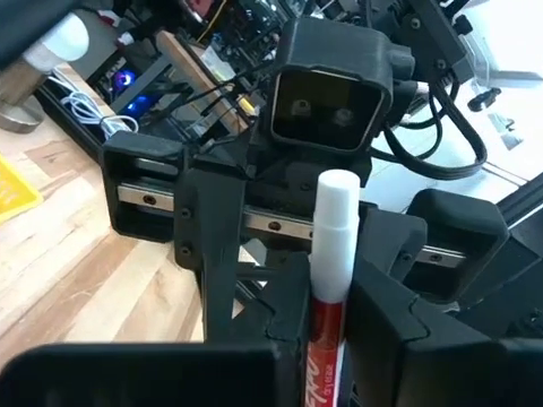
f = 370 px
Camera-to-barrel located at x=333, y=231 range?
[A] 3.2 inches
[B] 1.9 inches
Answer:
A
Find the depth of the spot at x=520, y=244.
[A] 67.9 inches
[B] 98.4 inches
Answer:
B
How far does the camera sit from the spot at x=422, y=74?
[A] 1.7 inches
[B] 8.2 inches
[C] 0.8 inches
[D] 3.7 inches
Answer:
B
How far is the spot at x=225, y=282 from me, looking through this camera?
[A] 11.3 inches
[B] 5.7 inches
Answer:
B
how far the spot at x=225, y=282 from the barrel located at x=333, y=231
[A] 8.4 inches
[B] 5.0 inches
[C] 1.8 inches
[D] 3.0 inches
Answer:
D
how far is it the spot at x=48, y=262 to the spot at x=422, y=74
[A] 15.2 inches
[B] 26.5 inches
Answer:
A
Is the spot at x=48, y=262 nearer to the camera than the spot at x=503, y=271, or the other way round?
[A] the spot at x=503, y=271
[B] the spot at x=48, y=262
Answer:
B
